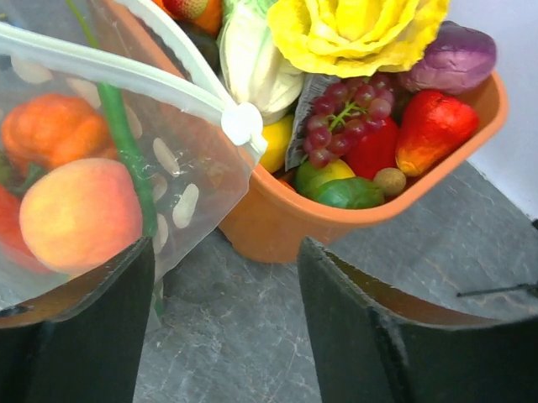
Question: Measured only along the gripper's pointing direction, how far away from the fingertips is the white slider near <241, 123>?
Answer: 3 cm.

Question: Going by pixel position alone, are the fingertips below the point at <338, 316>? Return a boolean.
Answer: False.

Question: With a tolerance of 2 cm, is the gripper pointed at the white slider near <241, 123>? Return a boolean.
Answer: False

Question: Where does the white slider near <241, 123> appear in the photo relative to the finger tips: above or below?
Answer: Above.

